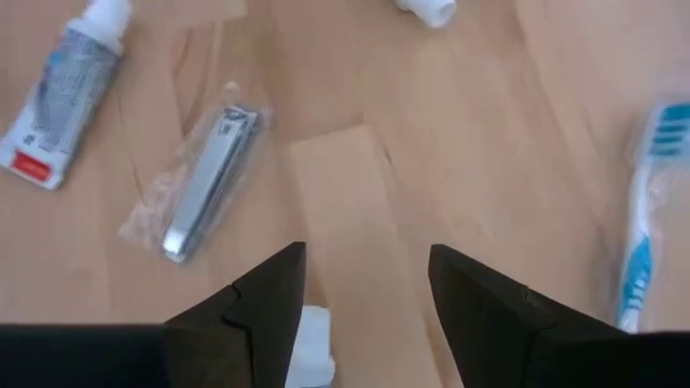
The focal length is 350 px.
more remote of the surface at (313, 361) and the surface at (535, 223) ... the surface at (535, 223)
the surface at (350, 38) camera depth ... 185 millimetres
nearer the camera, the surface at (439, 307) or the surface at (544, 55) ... the surface at (439, 307)
